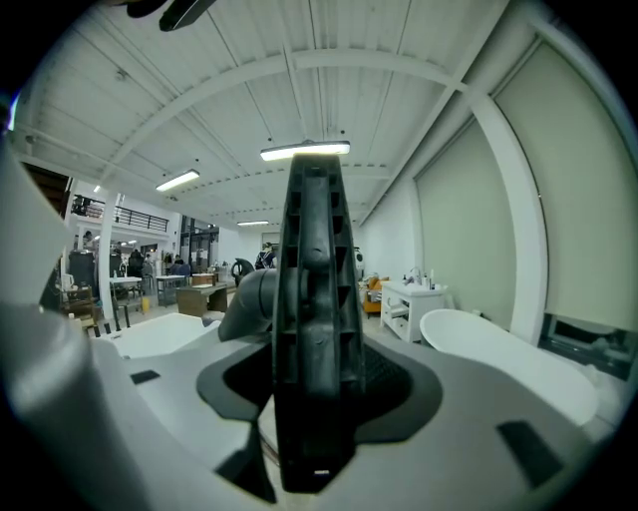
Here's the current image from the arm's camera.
If I'm looking through this camera, how far away is the point at (x=377, y=273)? Report lengths in metres. Answer: The distance from the camera to the point at (x=377, y=273) is 4.1 metres.
If I'm looking through this camera, how far away is the point at (x=399, y=304)? Report lengths in metres. Answer: The distance from the camera to the point at (x=399, y=304) is 1.7 metres.
If I'm looking through this camera, how far away is the point at (x=377, y=206)? Report lengths in metres. Answer: The distance from the camera to the point at (x=377, y=206) is 3.9 metres.
If I'm looking through this camera, how far away is the point at (x=432, y=272)? Report lengths in metres. Answer: The distance from the camera to the point at (x=432, y=272) is 1.5 metres.
If I'm looking through this camera, how far away is the point at (x=253, y=146)? Report lengths in metres. Answer: The distance from the camera to the point at (x=253, y=146) is 1.9 metres.
